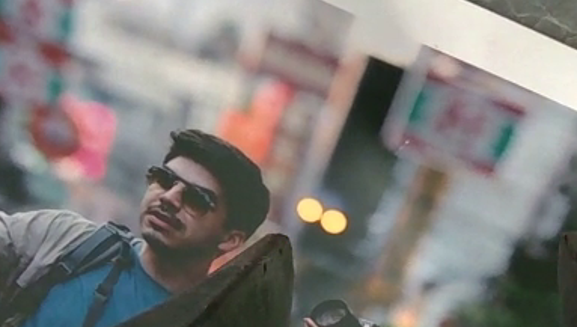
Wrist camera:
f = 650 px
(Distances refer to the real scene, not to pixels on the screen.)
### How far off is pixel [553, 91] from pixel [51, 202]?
171 mm

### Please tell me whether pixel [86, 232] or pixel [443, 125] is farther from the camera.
pixel [86, 232]

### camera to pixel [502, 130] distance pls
192 mm

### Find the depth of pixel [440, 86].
192 mm

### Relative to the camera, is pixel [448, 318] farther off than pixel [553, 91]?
yes

